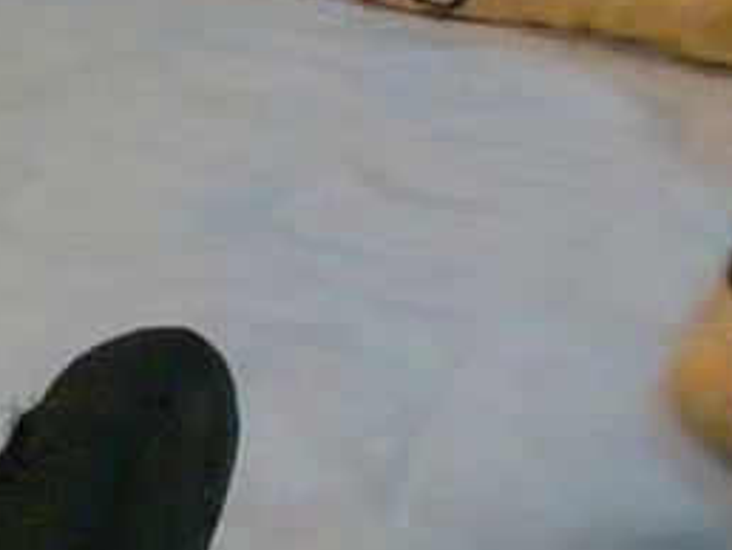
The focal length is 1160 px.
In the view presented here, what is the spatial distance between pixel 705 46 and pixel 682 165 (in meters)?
0.070

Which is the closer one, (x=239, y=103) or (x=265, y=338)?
(x=265, y=338)

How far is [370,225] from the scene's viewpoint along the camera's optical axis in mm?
429

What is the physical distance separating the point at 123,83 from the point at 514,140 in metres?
0.173

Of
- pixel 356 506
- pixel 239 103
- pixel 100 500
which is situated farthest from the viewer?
pixel 239 103

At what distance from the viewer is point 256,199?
0.441 meters

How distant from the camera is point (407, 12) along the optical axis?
1.801ft

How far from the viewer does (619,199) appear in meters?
0.437

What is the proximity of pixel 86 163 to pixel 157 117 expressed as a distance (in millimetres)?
40

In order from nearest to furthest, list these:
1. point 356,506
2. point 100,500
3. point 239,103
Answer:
point 100,500
point 356,506
point 239,103

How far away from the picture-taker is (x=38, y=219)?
0.435 m

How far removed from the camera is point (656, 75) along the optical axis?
496 mm

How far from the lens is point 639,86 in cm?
49.2

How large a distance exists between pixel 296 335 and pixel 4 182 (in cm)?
14.6

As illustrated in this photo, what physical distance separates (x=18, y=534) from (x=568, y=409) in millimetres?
310

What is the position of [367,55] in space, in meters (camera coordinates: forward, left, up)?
(0.520, -0.001, 0.097)

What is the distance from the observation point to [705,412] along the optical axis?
1.148 ft

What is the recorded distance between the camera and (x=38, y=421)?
81 mm

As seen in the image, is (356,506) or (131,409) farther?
(356,506)

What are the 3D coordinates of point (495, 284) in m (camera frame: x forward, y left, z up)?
(0.404, -0.045, -0.005)

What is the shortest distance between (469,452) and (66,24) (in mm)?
314

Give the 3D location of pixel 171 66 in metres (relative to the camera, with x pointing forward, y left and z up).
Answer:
(0.518, 0.086, 0.091)
